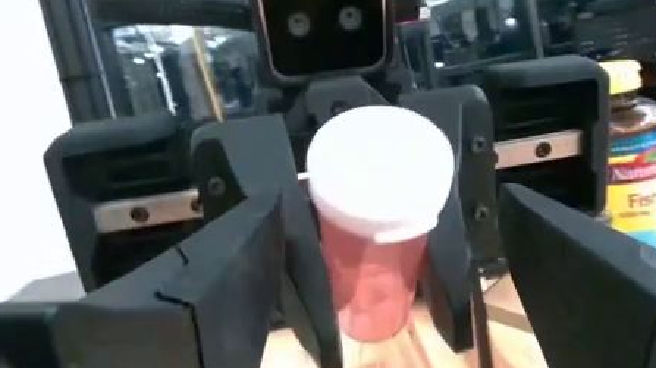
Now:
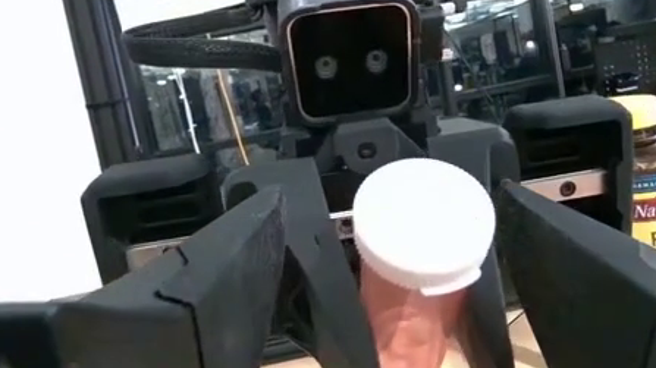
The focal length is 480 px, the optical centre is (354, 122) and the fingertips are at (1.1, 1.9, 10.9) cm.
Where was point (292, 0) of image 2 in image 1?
out of view
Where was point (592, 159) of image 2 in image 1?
[568, 120]
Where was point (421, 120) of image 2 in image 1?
[396, 80]
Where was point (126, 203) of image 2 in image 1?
[94, 162]
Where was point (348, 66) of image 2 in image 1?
[321, 24]
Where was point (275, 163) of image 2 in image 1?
[243, 120]
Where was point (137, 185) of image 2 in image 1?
[102, 142]
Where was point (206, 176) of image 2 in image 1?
[175, 135]
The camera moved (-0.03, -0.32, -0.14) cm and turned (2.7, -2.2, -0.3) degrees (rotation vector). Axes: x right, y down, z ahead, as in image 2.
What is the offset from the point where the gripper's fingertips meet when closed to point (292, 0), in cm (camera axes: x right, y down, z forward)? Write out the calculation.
In image 1: out of view, so can't triangulate
Depth by eye ≈ 15.5 cm
Right of the camera = (x − centre x) × depth ÷ focal length = (292 − 354) × 15.5 ÷ 480 = -2.0 cm
Down from the camera = (y − centre y) × depth ÷ focal length = (0 − 122) × 15.5 ÷ 480 = -3.9 cm
From the fingertips = (right, down, depth) − fingertips = (-2.0, -3.9, 15.5) − (1.1, 1.9, 10.9) = (-3.1, -5.8, 4.6) cm
Between the fingers? no
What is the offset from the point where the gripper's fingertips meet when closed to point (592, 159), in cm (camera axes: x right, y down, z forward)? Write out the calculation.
In image 1: (568, 120)
Lens distortion: small, but the point shifts too little to triangulate reliably
Depth by eye ≈ 16.3 cm
Right of the camera = (x − centre x) × depth ÷ focal length = (592 − 354) × 16.3 ÷ 480 = 8.1 cm
Down from the camera = (y − centre y) × depth ÷ focal length = (159 − 122) × 16.3 ÷ 480 = 1.3 cm
From the fingertips = (right, down, depth) − fingertips = (8.1, 1.3, 16.3) − (1.1, 1.9, 10.9) = (7.0, -0.6, 5.4) cm
Between the fingers? no
